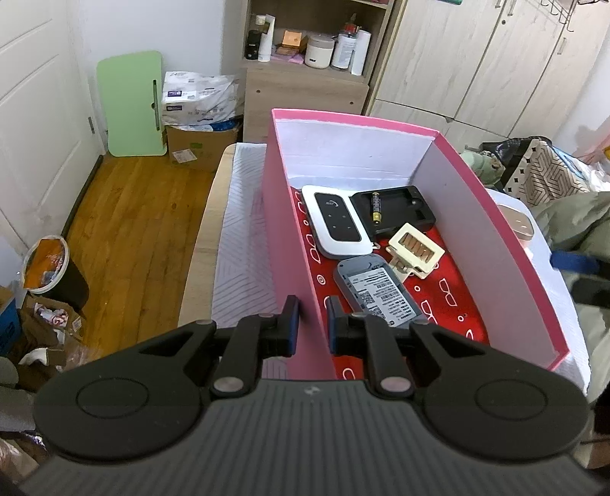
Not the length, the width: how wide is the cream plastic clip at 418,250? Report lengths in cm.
It's about 5.4 centimetres across.
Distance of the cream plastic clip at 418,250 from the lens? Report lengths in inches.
11.3 inches from the camera.
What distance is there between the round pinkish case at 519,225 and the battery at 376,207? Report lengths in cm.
Looks like 24.2 centimetres.
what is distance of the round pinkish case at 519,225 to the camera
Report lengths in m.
About 0.348 metres.
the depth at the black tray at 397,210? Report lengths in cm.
I'd say 32.3 centimetres.
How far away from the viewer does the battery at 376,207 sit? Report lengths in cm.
Close to 31.5 centimetres.
